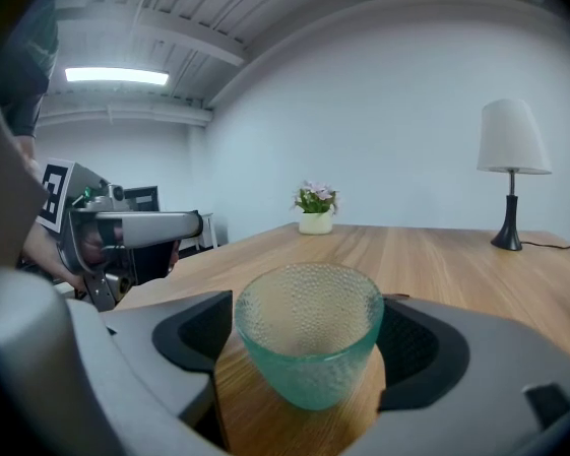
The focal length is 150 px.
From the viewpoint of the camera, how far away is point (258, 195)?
62.80 inches

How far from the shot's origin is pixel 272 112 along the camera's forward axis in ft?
3.94

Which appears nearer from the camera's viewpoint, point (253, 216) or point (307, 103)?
point (307, 103)

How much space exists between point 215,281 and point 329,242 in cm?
28.4

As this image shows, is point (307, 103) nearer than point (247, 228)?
Yes

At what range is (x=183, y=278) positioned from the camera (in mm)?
283

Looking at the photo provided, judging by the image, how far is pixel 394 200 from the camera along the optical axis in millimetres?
800

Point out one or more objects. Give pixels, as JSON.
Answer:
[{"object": "cup", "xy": [309, 342]}]

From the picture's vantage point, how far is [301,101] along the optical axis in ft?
3.27

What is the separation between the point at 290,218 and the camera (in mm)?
1392

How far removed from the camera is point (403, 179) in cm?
72.8

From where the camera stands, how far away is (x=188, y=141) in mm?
2222

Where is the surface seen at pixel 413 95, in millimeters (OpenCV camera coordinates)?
(694, -736, 519)

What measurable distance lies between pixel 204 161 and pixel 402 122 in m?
2.61

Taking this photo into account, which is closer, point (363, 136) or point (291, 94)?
point (363, 136)

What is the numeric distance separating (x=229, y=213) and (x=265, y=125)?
124.8 centimetres

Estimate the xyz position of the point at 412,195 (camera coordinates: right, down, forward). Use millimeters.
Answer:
(740, -188, 724)

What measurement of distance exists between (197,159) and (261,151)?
1479mm
